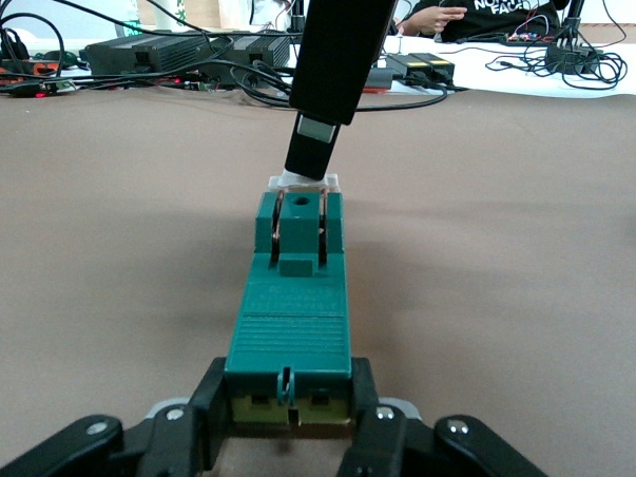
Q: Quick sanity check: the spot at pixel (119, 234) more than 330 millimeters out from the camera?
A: No.
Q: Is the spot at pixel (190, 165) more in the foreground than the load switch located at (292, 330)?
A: No.
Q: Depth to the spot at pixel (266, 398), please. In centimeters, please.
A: 14 centimeters.
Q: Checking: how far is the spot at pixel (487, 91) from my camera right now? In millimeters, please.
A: 602 millimeters.
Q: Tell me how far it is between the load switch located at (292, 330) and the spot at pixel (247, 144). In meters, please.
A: 0.30 meters.
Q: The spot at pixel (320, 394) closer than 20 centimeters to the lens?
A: Yes.
